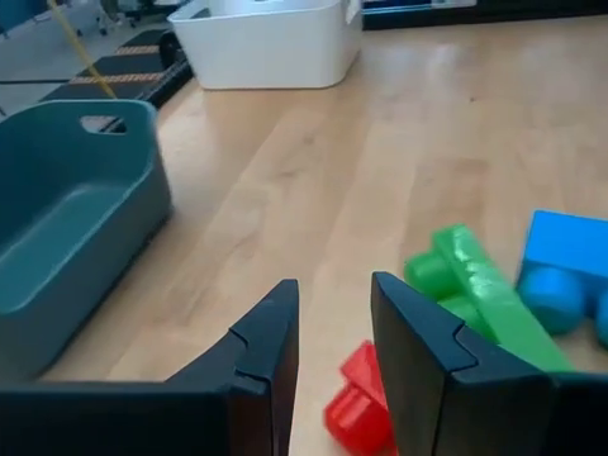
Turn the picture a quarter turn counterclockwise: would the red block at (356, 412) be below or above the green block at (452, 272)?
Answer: below
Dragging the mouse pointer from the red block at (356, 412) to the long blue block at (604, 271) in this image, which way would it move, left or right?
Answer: right
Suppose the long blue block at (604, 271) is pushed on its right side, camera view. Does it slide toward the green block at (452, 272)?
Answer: yes
